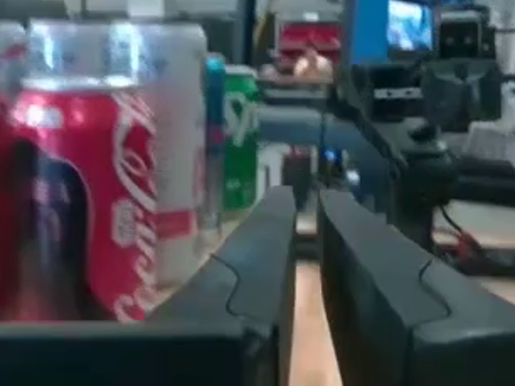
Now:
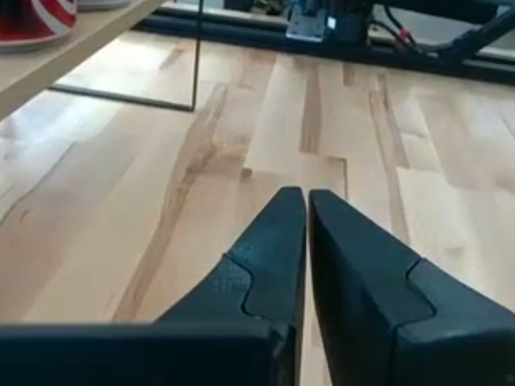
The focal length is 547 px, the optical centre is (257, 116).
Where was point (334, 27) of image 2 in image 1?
[396, 235]
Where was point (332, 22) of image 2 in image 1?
[394, 230]
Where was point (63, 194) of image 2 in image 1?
out of view
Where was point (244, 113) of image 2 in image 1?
[316, 347]
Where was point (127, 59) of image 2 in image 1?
hidden
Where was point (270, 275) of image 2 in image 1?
on the gripper
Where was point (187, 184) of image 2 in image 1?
out of view
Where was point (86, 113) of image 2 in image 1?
hidden
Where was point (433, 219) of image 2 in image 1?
out of view
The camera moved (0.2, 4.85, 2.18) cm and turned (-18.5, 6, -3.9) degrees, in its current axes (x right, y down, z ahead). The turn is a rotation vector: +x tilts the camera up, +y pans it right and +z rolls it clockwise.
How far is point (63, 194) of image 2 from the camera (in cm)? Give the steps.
In image 1: out of view, so can't triangulate
Estimated depth ≈ 39.5 cm
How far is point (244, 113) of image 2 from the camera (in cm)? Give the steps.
In image 1: (316, 347)
Lens distortion: small
Corrected for the turn = (316, 347) rotated by (18.5, -6, 3.9) degrees = (247, 159)
Disparity in y = 159 - 113 = 46 px
Pixels from centre = 159 - 116 = 43 px
Depth = (focal length · move down - pixels from centre · move ahead) / disparity = (547 · 4.85 - 43 · 2.18) / 46 = (2652.95 - 93.74) / 46 = 2559.21 / 46 = 55.6 cm
